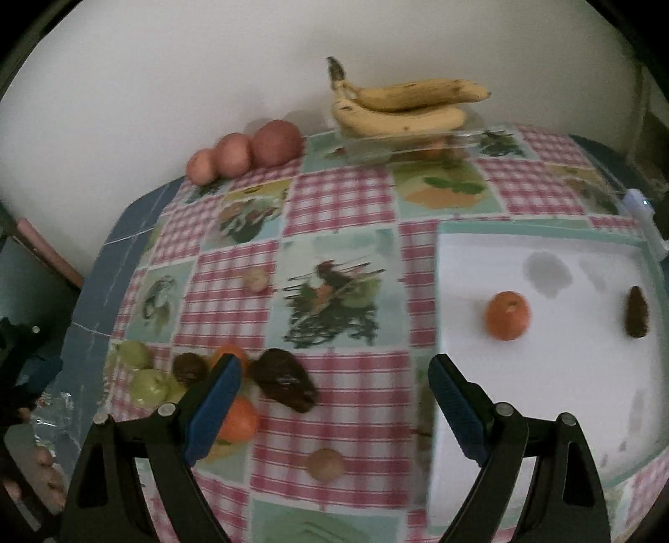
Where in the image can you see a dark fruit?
(636, 312)

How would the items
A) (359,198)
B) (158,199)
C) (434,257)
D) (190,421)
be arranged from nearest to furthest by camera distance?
1. (190,421)
2. (434,257)
3. (359,198)
4. (158,199)

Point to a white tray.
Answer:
[543,397]

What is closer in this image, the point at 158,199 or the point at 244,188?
the point at 244,188

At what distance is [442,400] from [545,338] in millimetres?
143

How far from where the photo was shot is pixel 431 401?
0.16 metres

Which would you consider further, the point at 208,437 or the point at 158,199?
the point at 158,199

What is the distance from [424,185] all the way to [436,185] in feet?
0.05

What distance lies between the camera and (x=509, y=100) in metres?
0.28

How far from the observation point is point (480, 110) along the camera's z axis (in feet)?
1.02

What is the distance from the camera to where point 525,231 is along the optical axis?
7.16 inches

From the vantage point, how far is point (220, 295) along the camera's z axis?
0.861ft

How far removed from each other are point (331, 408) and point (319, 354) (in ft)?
0.15

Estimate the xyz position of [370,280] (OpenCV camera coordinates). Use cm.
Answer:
(3.3, -0.6, 22.7)

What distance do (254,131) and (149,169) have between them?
311mm

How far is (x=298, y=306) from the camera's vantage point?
0.23 meters

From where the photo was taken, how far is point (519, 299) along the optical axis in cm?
15.0

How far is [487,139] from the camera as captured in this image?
0.30 metres

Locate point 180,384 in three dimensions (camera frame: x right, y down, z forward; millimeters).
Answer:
(-160, 102, 219)
